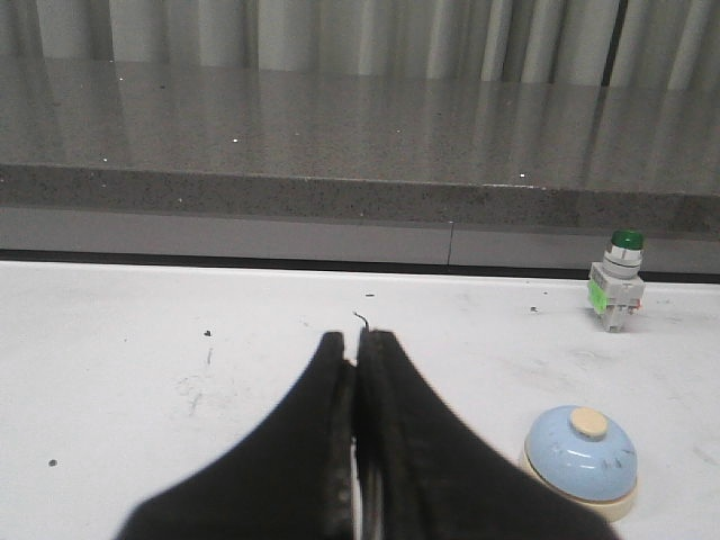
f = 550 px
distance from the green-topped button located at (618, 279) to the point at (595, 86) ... 0.763 m
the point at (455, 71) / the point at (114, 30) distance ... 0.655 m
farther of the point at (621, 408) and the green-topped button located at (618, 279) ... The green-topped button located at (618, 279)
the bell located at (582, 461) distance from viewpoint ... 0.295 m
